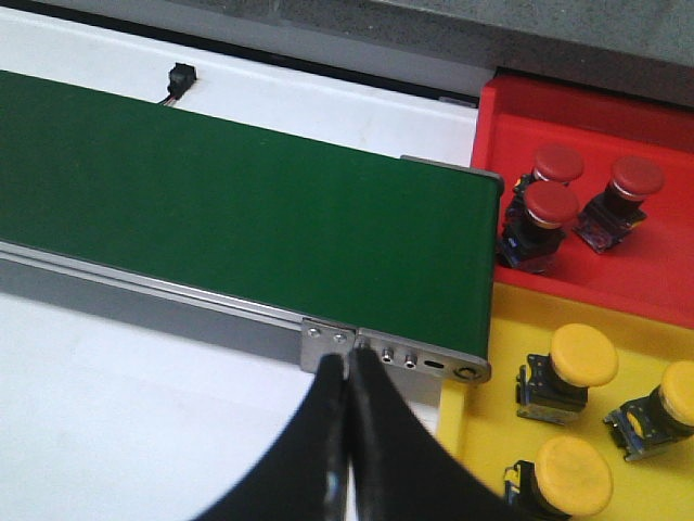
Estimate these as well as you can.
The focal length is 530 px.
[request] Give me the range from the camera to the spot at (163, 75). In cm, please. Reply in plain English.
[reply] The camera is 55.8 cm from the spot at (163, 75).
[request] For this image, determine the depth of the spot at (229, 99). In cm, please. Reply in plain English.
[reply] I'd say 54.3 cm.
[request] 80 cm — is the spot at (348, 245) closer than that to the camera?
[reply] Yes.
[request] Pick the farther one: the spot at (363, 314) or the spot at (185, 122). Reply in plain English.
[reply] The spot at (185, 122) sits farther back.
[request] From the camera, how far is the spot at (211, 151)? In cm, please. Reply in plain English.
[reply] It's roughly 39.0 cm from the lens.
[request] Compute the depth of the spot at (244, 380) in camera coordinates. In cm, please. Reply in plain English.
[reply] The depth is 36.1 cm.
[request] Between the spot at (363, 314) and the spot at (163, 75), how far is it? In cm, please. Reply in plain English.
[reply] About 38.1 cm, straight-line.
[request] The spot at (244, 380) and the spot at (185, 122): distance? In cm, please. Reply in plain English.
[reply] Straight line: 19.7 cm.
